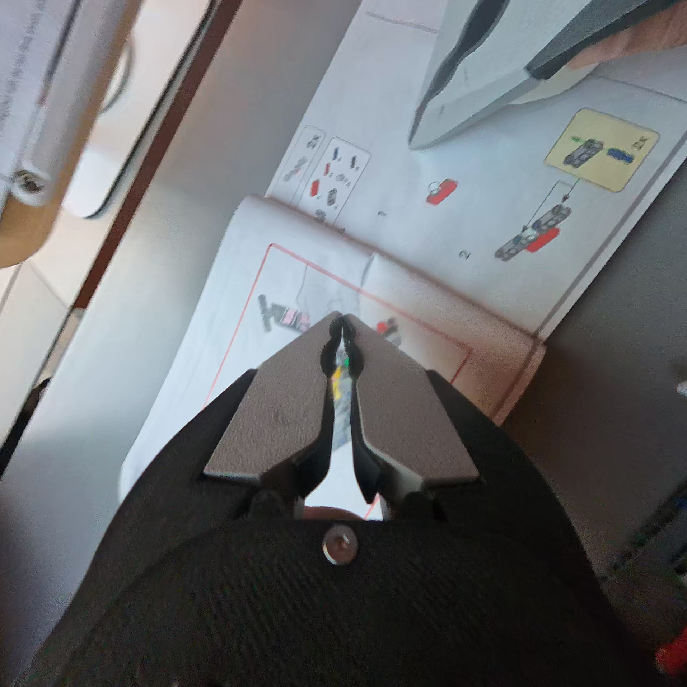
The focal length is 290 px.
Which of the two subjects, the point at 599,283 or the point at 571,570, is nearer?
the point at 571,570

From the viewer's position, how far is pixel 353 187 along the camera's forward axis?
177 mm

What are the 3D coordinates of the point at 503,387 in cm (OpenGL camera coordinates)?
(7.7, -2.1, -13.9)

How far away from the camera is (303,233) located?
0.565 feet

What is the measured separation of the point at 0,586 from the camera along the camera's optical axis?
29.8cm

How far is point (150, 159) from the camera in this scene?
0.240m

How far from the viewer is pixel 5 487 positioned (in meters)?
0.297

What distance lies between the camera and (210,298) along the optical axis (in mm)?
195

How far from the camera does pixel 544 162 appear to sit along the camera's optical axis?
145 millimetres

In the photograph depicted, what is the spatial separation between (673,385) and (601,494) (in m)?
0.060

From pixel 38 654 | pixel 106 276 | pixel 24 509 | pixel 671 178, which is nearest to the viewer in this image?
pixel 38 654

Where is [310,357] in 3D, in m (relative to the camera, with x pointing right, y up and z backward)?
(-0.012, -0.005, -0.101)

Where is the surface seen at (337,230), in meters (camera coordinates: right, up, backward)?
(-0.004, 0.071, -0.180)

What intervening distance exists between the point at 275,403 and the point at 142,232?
0.240 meters

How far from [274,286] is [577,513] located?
20.2cm

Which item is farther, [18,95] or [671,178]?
[18,95]

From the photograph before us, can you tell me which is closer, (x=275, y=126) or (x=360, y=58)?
(x=360, y=58)

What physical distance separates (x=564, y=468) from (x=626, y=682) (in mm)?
129

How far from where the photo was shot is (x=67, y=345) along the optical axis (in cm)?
27.4

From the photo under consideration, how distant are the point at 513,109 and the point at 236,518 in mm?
212

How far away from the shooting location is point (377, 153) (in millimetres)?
172

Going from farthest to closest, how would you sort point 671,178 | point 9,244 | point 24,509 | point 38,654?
point 24,509 → point 9,244 → point 671,178 → point 38,654

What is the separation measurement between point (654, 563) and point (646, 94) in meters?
0.215
